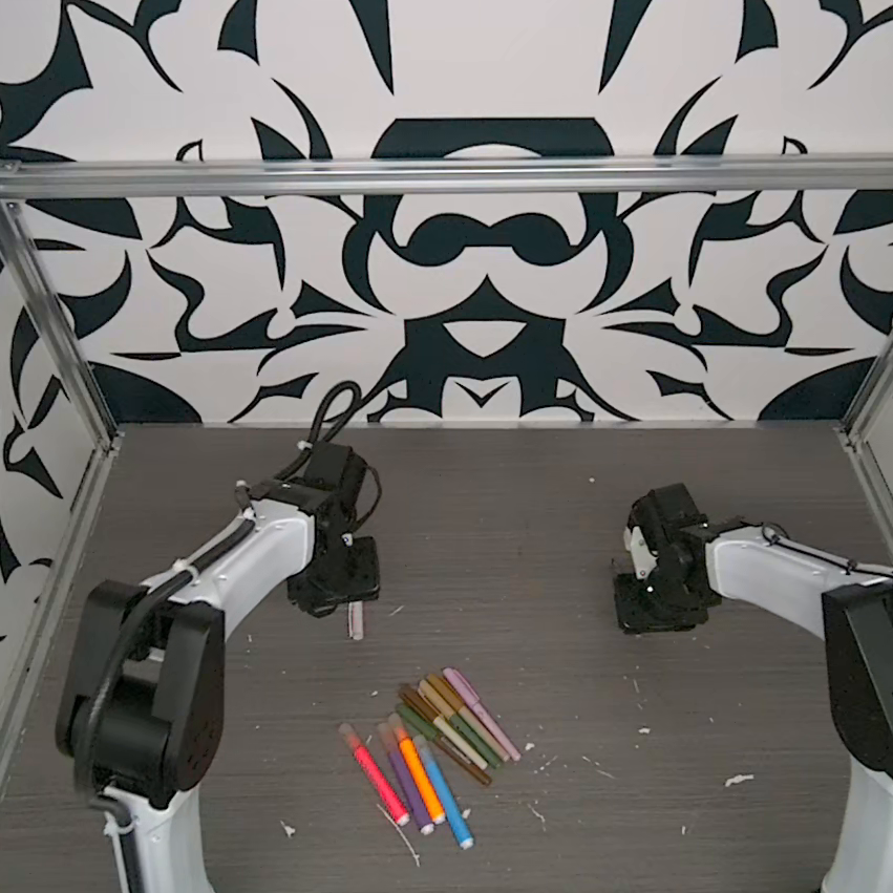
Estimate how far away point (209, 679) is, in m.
0.535
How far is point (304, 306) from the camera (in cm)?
111.1
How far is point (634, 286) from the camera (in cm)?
109.1
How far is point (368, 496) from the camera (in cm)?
83.9
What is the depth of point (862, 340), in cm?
115.0
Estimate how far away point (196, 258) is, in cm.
105.0
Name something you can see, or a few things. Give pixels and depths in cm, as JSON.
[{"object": "tan pen ochre cap", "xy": [431, 677], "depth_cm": 95.5}, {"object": "cream pen brown cap", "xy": [407, 693], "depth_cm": 94.3}, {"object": "brown pen green cap", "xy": [423, 728], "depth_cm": 91.5}]
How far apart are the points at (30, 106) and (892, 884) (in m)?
1.137
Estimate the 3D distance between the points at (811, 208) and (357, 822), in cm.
91.6
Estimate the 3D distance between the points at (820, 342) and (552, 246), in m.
0.439
